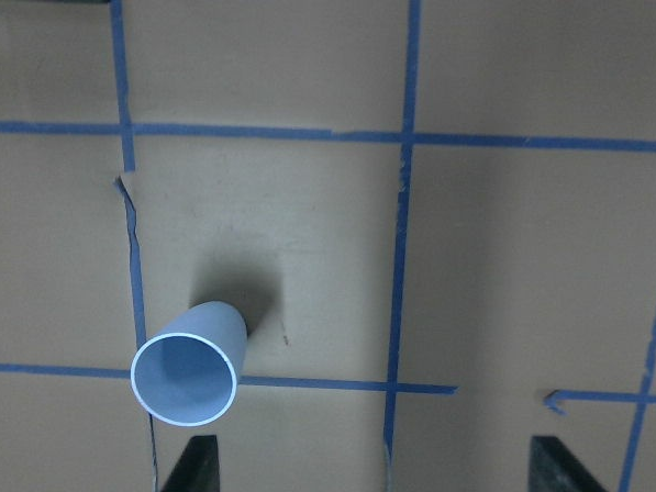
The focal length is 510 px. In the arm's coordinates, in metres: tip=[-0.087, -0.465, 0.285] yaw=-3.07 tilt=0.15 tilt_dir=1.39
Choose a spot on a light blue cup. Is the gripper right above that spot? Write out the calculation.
Light blue cup: pixel (187, 370)
Spot straight below the gripper: (358, 242)
Offset right in the picture ≈ -0.153 m
Offset up in the picture ≈ -0.104 m
Picture right, in the arm's axes = (cos(yaw), sin(yaw)) = (cos(-3.07), sin(-3.07)) = (-0.997, -0.072)
Picture up, in the arm's axes = (-sin(yaw), cos(yaw)) = (0.072, -0.997)
Move = offset right × picture right + offset up × picture up = -0.153 × (-0.997, -0.072) + (-0.104) × (0.072, -0.997) = (0.145, 0.115) m
Goal = tip + move = (-0.087, -0.465) + (0.145, 0.115) = (0.058, -0.350) m
Length of the move = √(0.145² + 0.115²) = 0.185 m
Lined up (within 0.02 m)? 0.185 ≥ 0.02, so no
